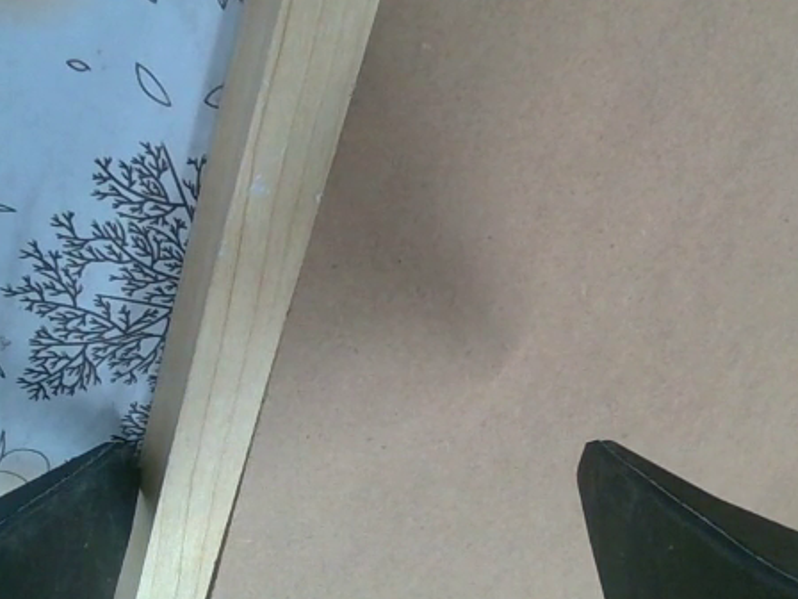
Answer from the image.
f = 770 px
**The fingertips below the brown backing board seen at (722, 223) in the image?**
Yes.

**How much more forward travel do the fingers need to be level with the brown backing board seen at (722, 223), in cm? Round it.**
Something like 6 centimeters.

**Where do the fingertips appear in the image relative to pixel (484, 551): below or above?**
The fingertips appear above pixel (484, 551) in the image.

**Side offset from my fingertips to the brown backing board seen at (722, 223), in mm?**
From here, 87 millimeters right.

